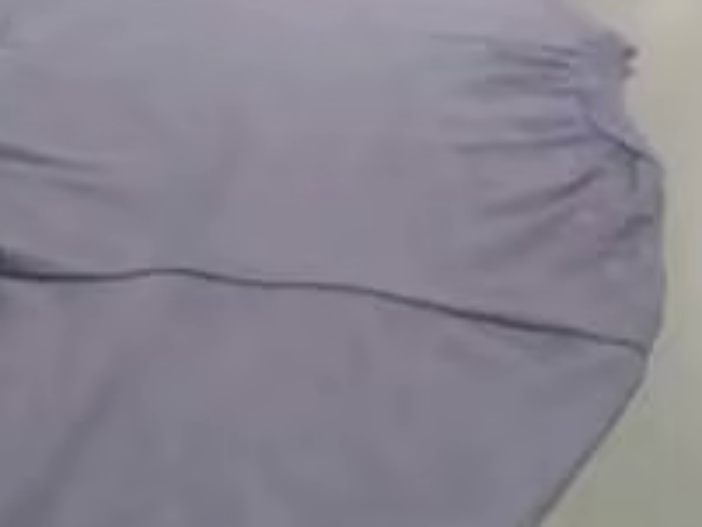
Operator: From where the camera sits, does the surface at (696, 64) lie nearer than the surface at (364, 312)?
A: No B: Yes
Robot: A
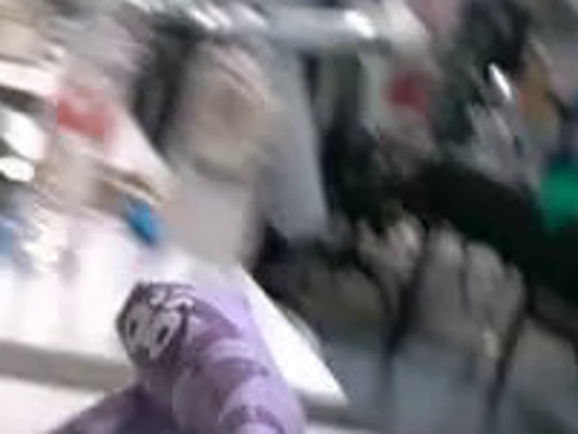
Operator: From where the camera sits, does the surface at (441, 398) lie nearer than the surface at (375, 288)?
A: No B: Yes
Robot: B
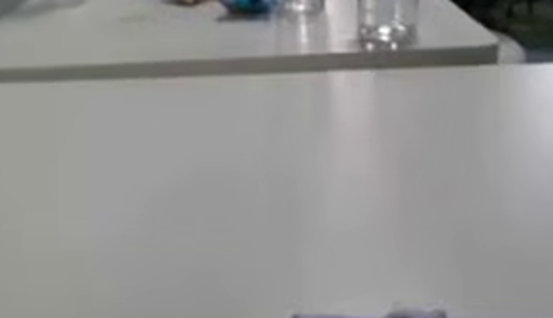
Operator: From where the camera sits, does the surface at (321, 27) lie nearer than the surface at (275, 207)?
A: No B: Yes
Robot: A
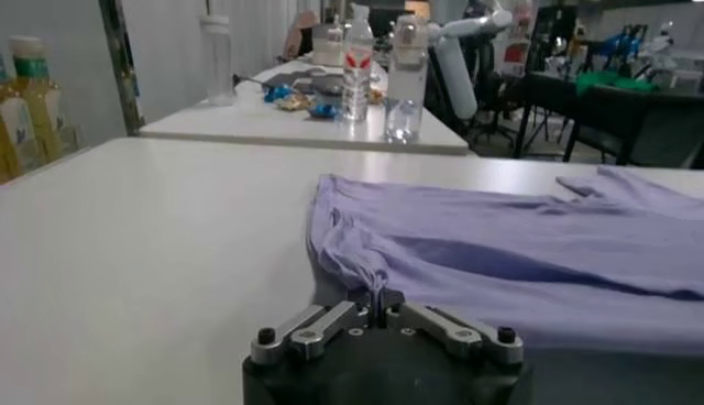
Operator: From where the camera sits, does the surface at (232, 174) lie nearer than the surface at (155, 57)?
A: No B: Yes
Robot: B
